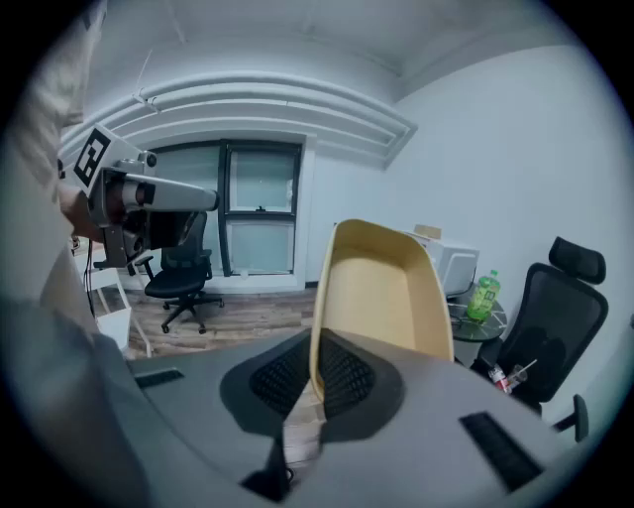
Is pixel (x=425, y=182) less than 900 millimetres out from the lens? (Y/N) N.
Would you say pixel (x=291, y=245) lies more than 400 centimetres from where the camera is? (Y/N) N.
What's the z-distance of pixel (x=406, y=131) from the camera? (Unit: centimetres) Around 124.8 centimetres.
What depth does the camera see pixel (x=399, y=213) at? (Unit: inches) Estimated at 59.9 inches.
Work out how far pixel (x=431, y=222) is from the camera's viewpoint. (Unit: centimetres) It's about 114.7 centimetres away.
